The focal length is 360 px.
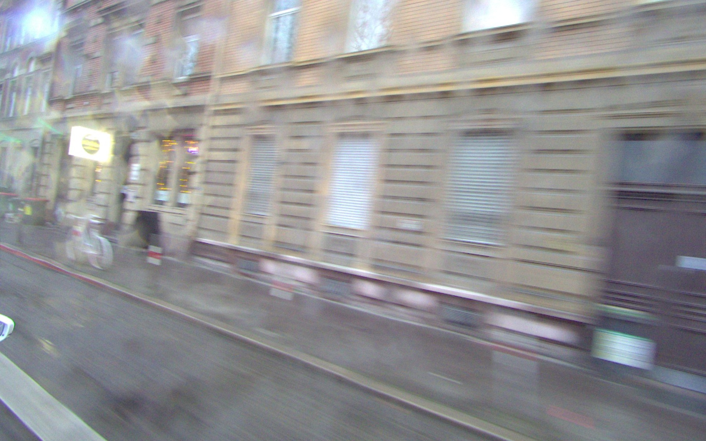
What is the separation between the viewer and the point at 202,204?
977cm

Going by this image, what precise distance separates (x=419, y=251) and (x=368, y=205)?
143 centimetres

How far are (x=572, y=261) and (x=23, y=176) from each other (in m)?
21.5

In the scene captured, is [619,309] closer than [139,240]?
Yes

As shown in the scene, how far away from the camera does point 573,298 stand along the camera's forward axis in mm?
5340

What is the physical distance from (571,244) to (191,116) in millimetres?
9841

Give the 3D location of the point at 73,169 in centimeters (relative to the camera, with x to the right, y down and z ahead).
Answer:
(-1068, -221, 1378)

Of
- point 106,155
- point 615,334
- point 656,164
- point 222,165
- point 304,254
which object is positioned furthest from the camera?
point 106,155

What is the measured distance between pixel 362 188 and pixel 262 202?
284 cm

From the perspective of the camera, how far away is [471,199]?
6380 mm

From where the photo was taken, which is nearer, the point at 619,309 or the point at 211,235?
the point at 619,309

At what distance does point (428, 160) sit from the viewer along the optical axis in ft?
21.8

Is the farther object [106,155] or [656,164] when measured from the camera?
[106,155]

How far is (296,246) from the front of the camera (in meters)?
8.09

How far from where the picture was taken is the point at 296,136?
27.3 ft

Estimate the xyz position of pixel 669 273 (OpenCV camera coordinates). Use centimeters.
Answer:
(435, 58, 501)

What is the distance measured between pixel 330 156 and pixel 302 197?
1083 mm

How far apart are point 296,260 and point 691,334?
21.6 feet

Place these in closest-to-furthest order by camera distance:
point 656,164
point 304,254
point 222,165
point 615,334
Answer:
point 615,334
point 656,164
point 304,254
point 222,165

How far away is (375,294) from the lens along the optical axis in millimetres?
6984

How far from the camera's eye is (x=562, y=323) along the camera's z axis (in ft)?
17.7

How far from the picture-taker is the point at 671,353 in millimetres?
4963

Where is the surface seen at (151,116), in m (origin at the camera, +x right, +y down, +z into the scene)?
(-6.36, -3.44, 11.38)
